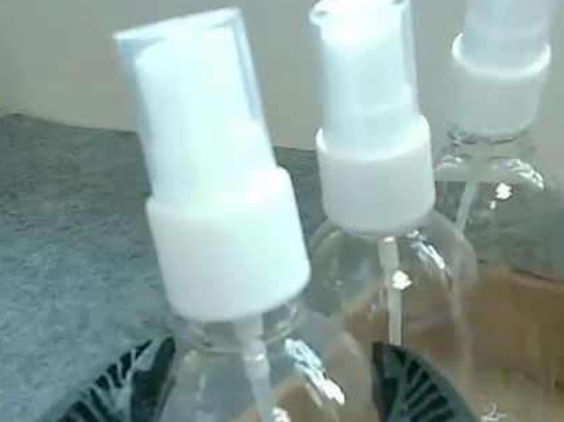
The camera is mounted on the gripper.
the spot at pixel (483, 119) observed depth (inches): 5.8
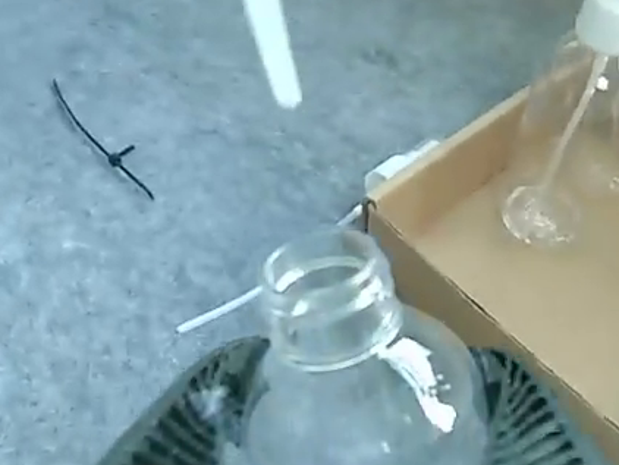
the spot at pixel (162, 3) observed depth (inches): 16.4
